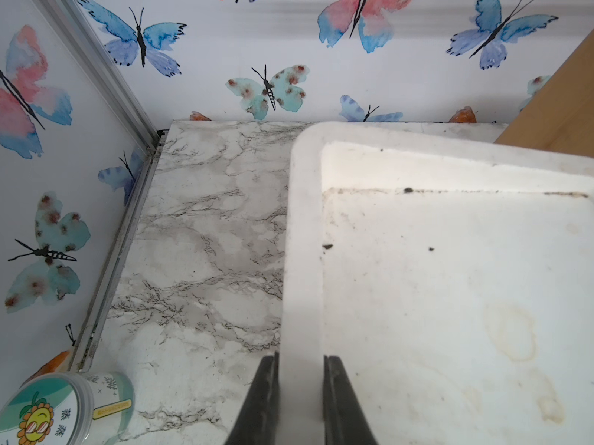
### In this picture, how far from the camera is pixel (x=468, y=302)? (in millimetres) Leave out the unit.
117

### camera to pixel (x=71, y=51) longer than camera to pixel (x=538, y=343)?
Yes

### Depth estimate for pixel (x=180, y=322), please. (in millimetres) Leave out the unit.
342

### how far away is pixel (x=188, y=327) from the camera in this shot
(in millimetres) Leave out the unit.
340

### Can you tell how far pixel (x=30, y=342) is from the camera? (in millimetres) Leave out the unit.
321

### Estimate depth: pixel (x=568, y=423). (in millimetres) Leave out the unit.
102

